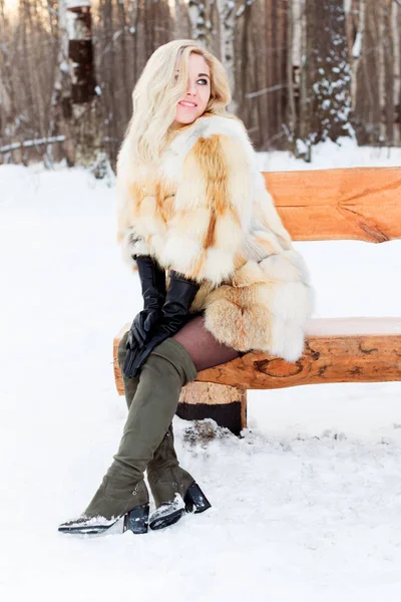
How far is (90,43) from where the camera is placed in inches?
378

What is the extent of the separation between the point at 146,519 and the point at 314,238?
5.05ft

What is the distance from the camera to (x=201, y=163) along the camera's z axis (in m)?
2.79

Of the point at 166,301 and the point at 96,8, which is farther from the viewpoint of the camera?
the point at 96,8

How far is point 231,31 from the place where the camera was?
1114cm

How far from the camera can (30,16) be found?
53.5 ft

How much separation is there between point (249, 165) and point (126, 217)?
1.88 feet

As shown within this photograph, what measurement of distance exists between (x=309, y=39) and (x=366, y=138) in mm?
4668

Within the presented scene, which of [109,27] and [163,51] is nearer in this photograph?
[163,51]

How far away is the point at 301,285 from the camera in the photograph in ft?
9.46

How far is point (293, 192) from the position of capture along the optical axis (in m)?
3.48

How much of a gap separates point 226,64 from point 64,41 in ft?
7.72

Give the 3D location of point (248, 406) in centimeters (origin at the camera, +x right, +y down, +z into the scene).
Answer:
(24, 54, 395)

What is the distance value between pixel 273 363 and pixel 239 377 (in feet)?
0.49

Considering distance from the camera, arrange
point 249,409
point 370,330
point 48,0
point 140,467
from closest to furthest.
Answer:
point 140,467 < point 370,330 < point 249,409 < point 48,0

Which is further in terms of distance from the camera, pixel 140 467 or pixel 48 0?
pixel 48 0

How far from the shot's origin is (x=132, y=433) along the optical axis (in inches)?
103

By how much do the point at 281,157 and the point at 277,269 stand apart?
8.46m

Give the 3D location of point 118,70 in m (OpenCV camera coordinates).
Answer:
(-1.70, -4.77, 16.02)

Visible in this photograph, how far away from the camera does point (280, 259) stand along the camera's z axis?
289 cm

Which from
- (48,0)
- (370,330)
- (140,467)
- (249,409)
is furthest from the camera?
(48,0)

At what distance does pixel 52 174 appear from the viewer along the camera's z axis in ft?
32.8

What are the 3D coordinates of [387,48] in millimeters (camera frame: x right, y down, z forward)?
(3857, -5201, 15922)
